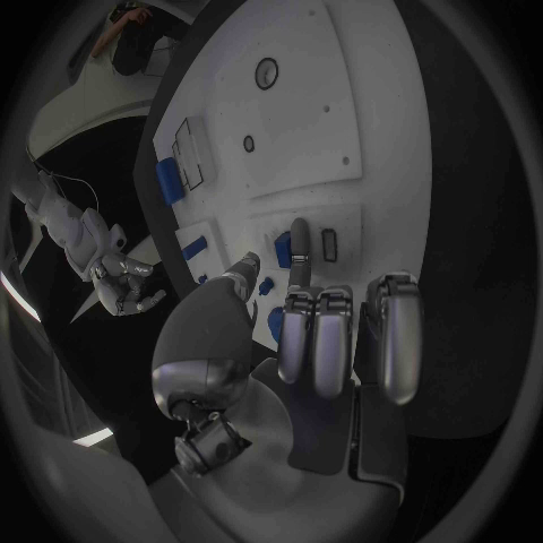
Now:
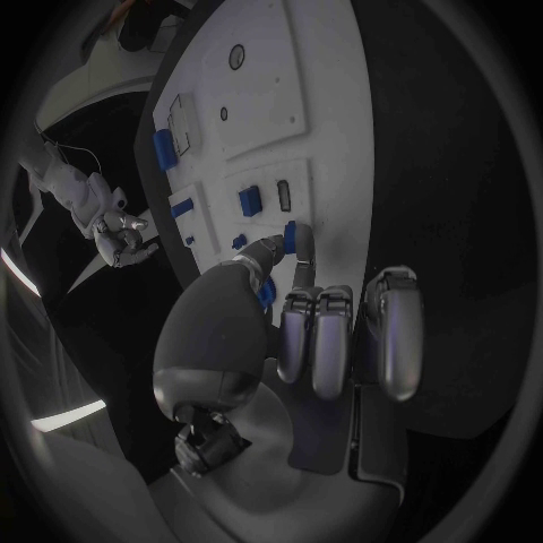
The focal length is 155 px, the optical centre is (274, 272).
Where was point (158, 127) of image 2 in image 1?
[161, 155]
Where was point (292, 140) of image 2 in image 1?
[340, 183]
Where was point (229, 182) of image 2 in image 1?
[255, 224]
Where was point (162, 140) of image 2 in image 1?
[166, 171]
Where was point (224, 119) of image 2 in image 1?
[249, 150]
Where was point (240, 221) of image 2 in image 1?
[269, 266]
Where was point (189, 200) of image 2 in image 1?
[202, 239]
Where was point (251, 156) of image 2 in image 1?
[285, 196]
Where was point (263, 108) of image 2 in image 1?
[305, 141]
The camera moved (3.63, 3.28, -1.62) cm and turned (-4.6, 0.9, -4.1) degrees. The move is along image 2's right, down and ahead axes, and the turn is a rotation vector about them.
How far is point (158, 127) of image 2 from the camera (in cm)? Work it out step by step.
Match in image 1: (161, 155)
Lens distortion: too large to triangulate
Depth ≈ 21.9 cm
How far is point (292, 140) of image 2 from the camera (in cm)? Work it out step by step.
Match in image 1: (340, 183)
Lens distortion: too large to triangulate
Depth ≈ 11.5 cm
